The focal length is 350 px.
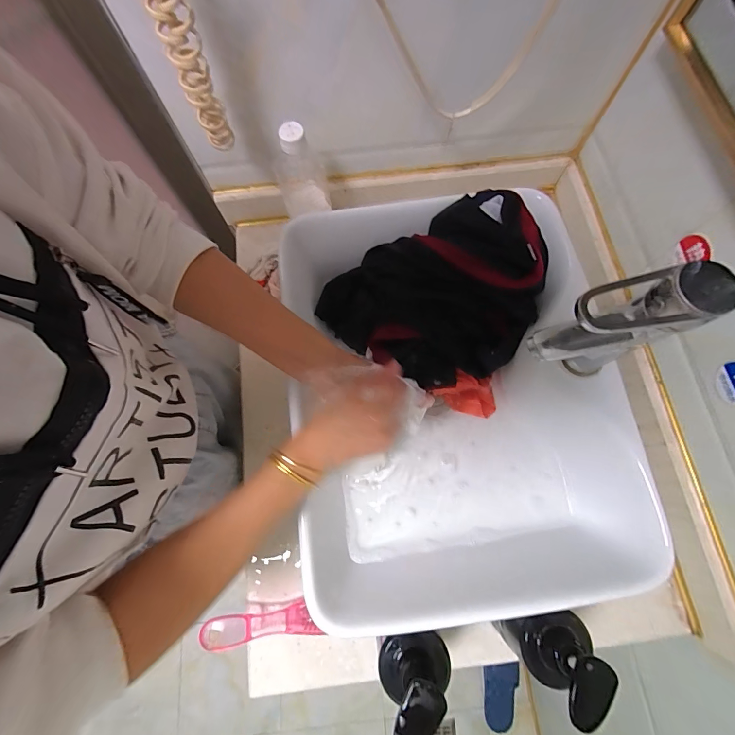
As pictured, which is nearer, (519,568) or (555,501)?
(519,568)

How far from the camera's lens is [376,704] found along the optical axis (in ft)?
3.394

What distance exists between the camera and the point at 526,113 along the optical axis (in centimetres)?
51.6

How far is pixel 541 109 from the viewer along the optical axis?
1.689ft

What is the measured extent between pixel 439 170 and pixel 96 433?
58.8 centimetres

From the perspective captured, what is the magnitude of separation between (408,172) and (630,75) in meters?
0.306

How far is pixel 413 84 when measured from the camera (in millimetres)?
391

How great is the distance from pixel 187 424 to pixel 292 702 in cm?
123.7

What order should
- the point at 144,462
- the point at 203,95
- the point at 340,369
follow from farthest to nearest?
the point at 203,95 → the point at 340,369 → the point at 144,462

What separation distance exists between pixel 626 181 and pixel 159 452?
26.06 inches

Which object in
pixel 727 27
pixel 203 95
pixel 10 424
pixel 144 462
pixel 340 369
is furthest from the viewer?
pixel 727 27

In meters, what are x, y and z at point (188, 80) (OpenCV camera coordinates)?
(-0.179, -0.287, 0.353)

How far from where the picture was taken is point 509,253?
415 mm

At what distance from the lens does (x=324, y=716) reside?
103.6cm

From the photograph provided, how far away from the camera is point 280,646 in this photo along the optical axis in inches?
17.50

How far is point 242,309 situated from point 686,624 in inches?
25.96

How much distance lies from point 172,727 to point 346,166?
1.560 m

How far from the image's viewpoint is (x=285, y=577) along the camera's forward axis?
0.470 meters

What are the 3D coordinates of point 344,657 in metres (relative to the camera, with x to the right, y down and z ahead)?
(-0.029, 0.363, 0.441)

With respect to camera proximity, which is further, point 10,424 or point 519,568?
point 519,568

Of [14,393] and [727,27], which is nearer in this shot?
[14,393]

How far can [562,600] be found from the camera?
1.115 ft

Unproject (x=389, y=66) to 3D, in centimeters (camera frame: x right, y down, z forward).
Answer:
(2.3, -31.6, 37.1)
